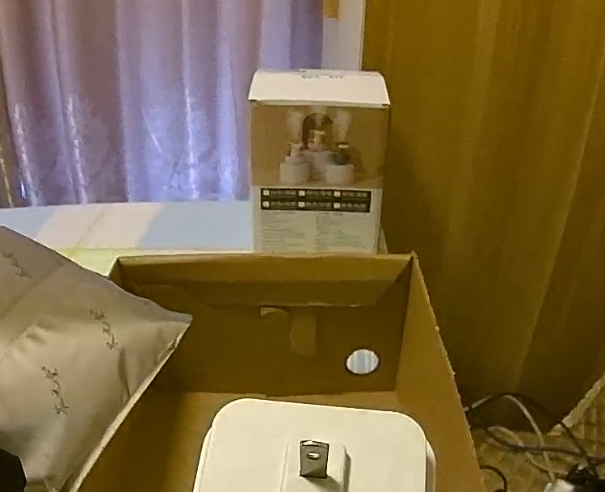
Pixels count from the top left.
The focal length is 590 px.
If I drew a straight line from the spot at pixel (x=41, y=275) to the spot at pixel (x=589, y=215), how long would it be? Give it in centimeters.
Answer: 76.8
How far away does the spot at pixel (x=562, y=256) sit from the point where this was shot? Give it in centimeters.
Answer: 81.7
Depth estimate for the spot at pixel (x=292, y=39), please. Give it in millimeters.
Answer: 1455
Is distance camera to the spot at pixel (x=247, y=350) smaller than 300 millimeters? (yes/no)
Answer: no
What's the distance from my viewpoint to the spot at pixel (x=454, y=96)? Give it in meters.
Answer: 0.705
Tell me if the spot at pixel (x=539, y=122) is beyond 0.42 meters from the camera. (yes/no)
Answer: yes
